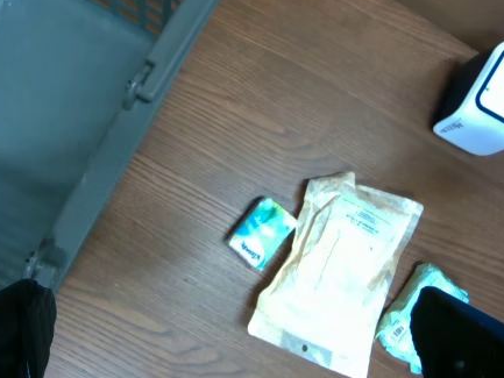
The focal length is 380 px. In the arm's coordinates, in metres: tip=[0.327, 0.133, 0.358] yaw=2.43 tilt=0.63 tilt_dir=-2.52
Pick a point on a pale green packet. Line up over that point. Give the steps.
Pale green packet: pixel (267, 226)
Going straight down, the gripper lands at: (175, 243)
Error right in the picture ≈ 0.104 m
Error up in the picture ≈ 0.021 m
Picture right, in the arm's axes = (cos(yaw), sin(yaw)) = (cos(2.43), sin(2.43)) = (-0.757, 0.653)
Picture up, in the arm's axes = (-sin(yaw), cos(yaw)) = (-0.653, -0.757)
Move = error right * picture right + error up * picture up = 0.104 * (-0.757, 0.653) + 0.021 * (-0.653, -0.757) = (-0.092, 0.052) m
New position = tip + move = (0.327, 0.133) + (-0.092, 0.052) = (0.235, 0.185) m
Distance to move = sqrt((-0.092)^2 + 0.052^2) = 0.106 m
Lined up before the move (within 0.02 m)? 0.106 >= 0.02, so no
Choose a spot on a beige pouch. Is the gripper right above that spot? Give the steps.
Beige pouch: pixel (321, 301)
Going straight down, the gripper lands at: (175, 243)
Error right in the picture ≈ 0.167 m
Error up in the picture ≈ -0.066 m
Picture right, in the arm's axes = (cos(yaw), sin(yaw)) = (cos(2.43), sin(2.43)) = (-0.757, 0.653)
Picture up, in the arm's axes = (-sin(yaw), cos(yaw)) = (-0.653, -0.757)
Move = error right * picture right + error up * picture up = 0.167 * (-0.757, 0.653) + (-0.066) * (-0.653, -0.757) = (-0.083, 0.159) m
New position = tip + move = (0.327, 0.133) + (-0.083, 0.159) = (0.244, 0.292) m
Distance to move = sqrt((-0.083)^2 + 0.159^2) = 0.179 m
Lined up (within 0.02 m)? 0.179 >= 0.02, so no
